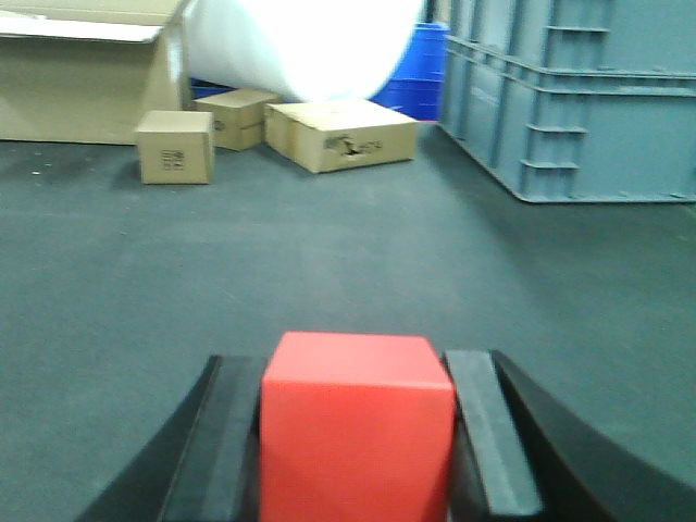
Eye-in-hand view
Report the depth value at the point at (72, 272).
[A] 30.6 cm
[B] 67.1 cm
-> [B] 67.1 cm
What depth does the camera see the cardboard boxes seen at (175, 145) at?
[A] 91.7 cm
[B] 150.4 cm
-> [A] 91.7 cm
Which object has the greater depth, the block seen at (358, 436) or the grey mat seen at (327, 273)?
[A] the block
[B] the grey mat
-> [B] the grey mat
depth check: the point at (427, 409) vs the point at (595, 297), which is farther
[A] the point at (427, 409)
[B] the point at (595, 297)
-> [B] the point at (595, 297)
